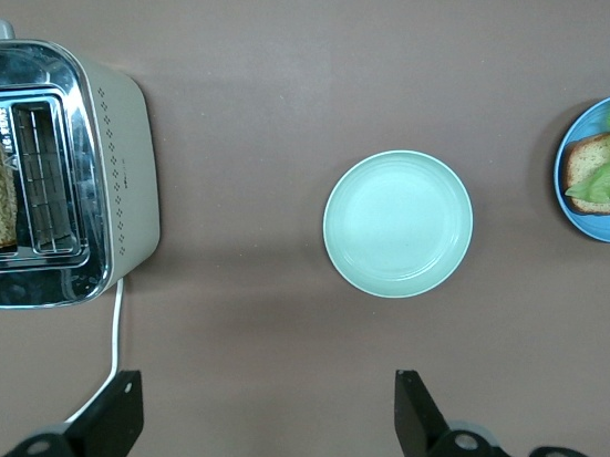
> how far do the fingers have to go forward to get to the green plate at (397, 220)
421 mm along the approach axis.
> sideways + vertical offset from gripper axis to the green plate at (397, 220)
Go 146 mm to the right and 21 mm up.
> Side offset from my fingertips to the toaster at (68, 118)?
196 mm to the left, approximately.
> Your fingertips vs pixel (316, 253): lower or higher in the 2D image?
In the 2D image, the fingertips appear lower than pixel (316, 253).
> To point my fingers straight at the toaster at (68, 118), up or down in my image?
Camera frame says up.
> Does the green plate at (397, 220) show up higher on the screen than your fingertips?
Yes.
